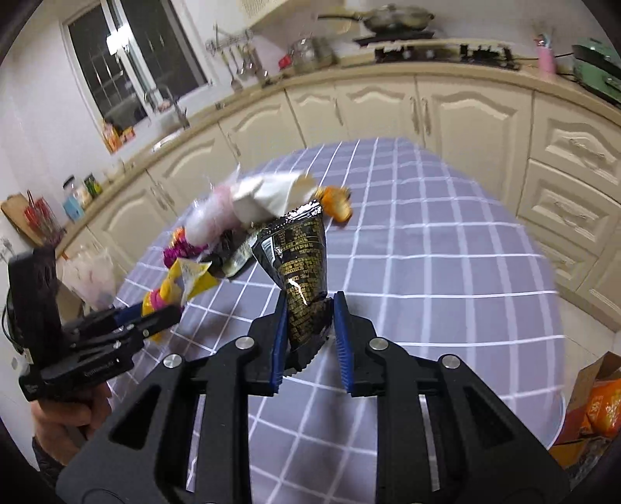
Operator: Depth estimate for the point at x=410, y=182, please. Reply in plain English.
Robot: The distance between the lens and the point at x=410, y=182 is 0.26 metres.
Operator: What's the camera's distance to the point at x=210, y=86? Reply in plain English.
Robot: From the viewpoint of this photo, the point at x=210, y=86 is 1.41 metres away.
Operator: The point at x=278, y=61 is how far from the camera? Reply in plain English.
Robot: In camera coordinates, the point at x=278, y=61 has a depth of 1.57 metres.
